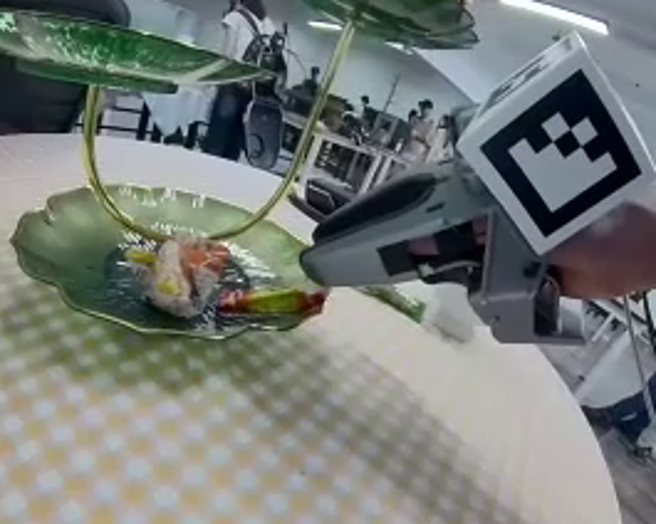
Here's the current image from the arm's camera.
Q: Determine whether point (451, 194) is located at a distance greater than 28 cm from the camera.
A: no
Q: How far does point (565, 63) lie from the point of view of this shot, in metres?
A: 0.129
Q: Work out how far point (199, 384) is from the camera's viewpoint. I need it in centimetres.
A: 23.0
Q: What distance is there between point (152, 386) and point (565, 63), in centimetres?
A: 26.8
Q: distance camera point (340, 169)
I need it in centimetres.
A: 462.8
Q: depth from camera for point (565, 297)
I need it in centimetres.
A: 19.1
